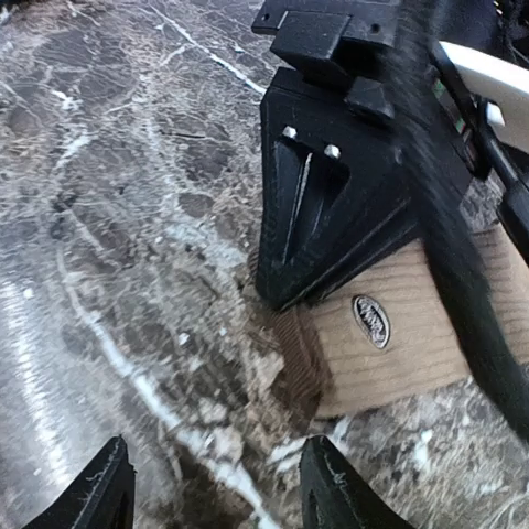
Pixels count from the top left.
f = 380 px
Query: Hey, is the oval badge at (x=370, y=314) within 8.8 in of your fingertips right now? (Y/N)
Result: Y
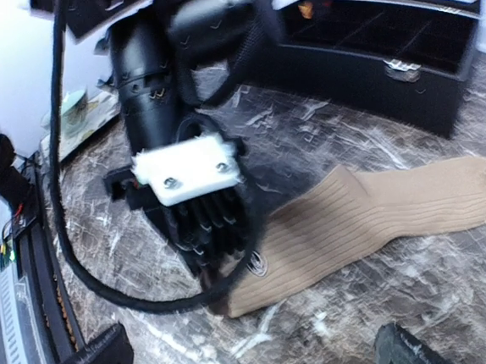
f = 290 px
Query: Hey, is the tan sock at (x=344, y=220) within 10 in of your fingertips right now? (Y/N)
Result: Y
